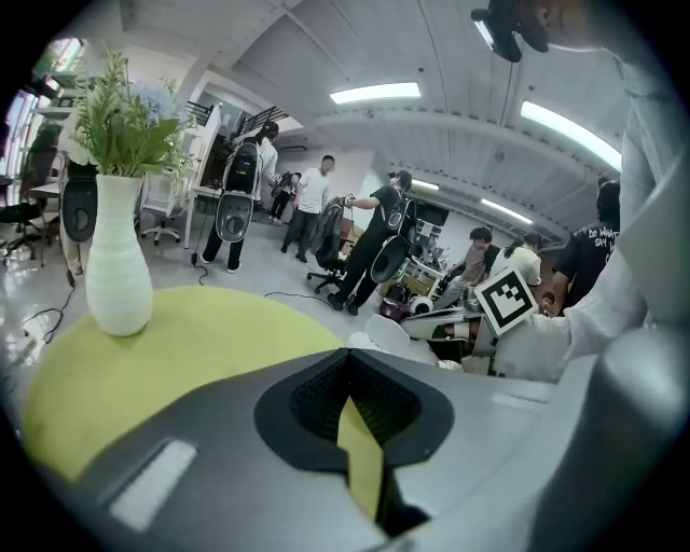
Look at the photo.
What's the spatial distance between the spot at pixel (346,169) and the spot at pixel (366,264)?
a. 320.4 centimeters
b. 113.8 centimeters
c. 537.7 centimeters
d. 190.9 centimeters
a
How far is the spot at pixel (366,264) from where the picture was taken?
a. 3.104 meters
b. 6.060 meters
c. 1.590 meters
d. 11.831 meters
c
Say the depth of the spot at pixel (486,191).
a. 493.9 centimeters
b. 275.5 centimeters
b
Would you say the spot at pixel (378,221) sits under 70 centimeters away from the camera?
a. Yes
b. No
b
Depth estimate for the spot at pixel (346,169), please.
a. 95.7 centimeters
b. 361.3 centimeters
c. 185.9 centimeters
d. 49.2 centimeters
b
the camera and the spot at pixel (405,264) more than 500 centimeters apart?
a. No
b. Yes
a
